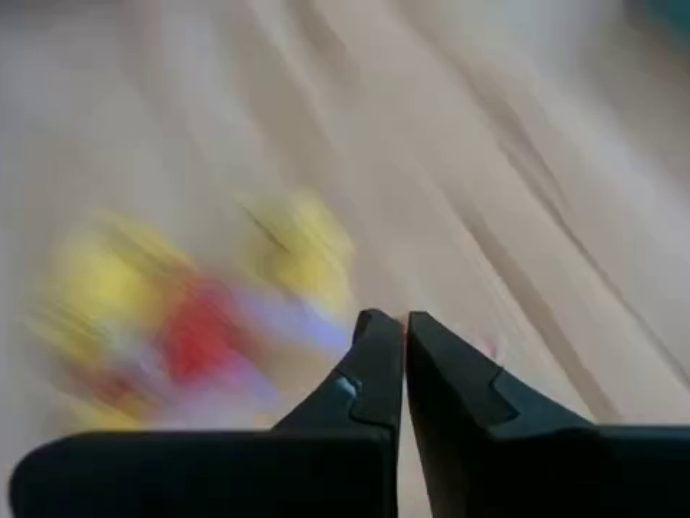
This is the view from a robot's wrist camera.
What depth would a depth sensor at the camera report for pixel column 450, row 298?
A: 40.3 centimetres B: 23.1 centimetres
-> B
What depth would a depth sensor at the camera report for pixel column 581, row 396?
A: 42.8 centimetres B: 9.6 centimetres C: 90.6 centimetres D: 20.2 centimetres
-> D
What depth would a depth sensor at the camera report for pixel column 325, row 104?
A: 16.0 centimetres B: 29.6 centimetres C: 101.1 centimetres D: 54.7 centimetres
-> B
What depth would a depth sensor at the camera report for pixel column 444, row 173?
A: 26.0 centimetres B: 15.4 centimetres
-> A
